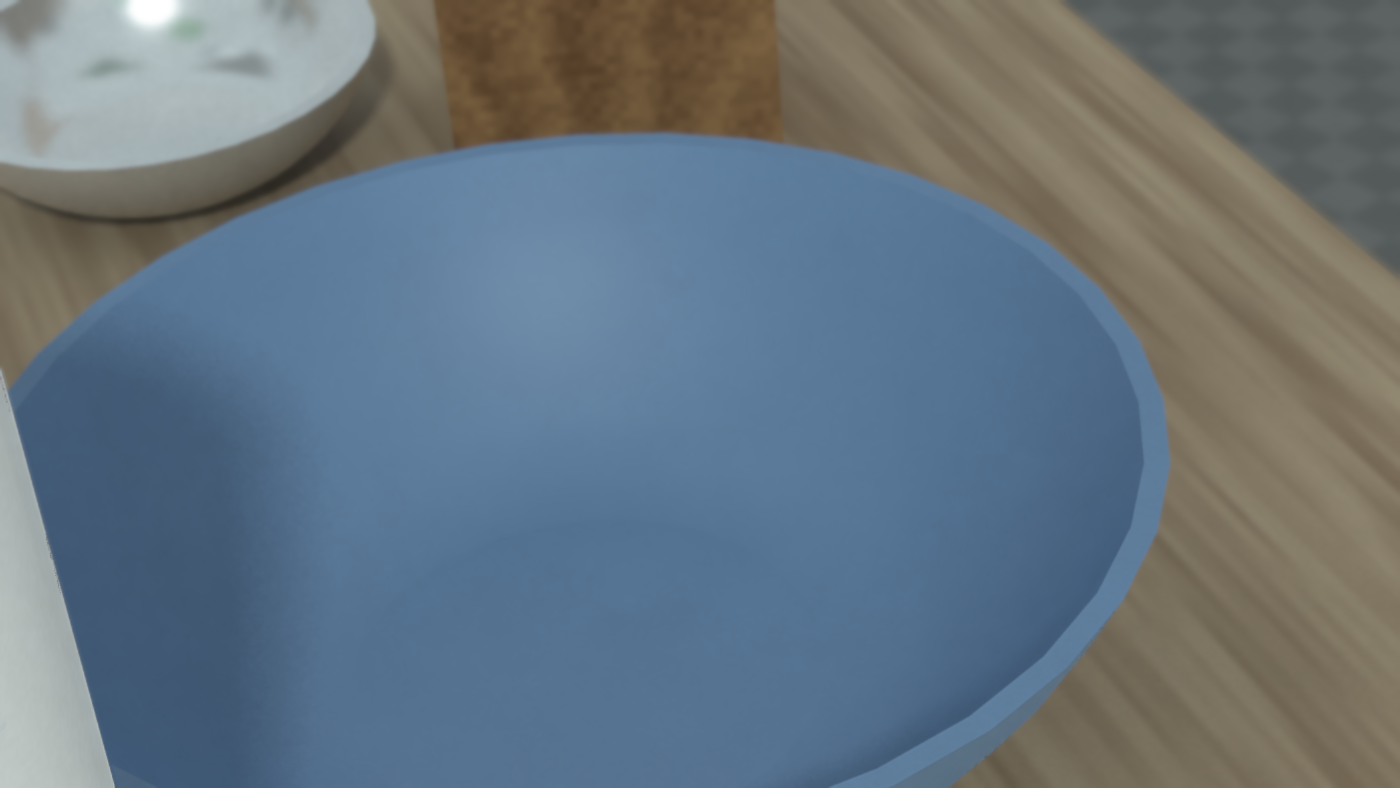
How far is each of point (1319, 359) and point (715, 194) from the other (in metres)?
0.09

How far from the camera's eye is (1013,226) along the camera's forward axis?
35.2 centimetres

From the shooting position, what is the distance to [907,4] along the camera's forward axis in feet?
1.62

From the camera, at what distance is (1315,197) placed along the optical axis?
1615 millimetres

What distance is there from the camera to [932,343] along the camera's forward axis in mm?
359

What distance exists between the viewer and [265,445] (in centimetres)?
36.3

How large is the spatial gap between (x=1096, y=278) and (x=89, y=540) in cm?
16.5

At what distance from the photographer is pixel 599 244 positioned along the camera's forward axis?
1.245 feet

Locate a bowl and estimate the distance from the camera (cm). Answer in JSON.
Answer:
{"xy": [169, 97], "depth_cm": 47.7}

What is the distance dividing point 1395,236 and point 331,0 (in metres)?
1.20

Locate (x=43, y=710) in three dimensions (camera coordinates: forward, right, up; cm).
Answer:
(20.9, -5.2, -2.5)

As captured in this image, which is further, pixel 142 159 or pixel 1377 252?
pixel 1377 252

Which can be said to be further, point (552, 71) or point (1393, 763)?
point (552, 71)

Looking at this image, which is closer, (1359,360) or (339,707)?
(339,707)

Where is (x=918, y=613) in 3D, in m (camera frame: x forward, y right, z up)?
(0.341, 0.028, -0.028)

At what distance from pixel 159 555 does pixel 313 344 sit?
4.2 centimetres

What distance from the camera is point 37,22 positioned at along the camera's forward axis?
0.48 metres

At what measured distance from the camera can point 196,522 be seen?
0.35m
